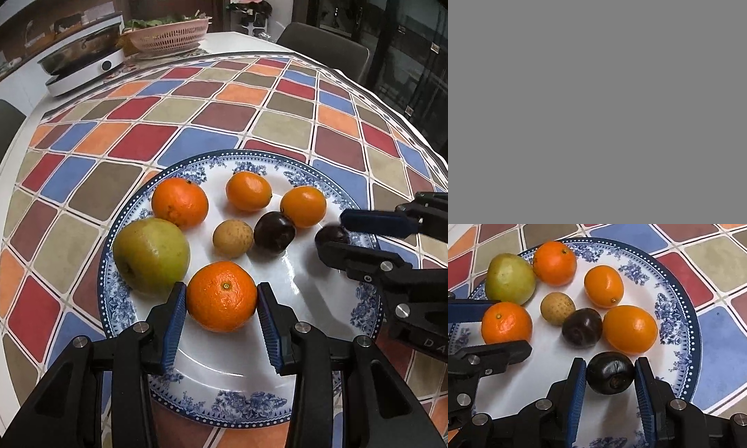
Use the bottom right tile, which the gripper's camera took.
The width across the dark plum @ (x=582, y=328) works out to 1.1 inches.
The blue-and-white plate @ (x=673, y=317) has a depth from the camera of 6.0 inches.
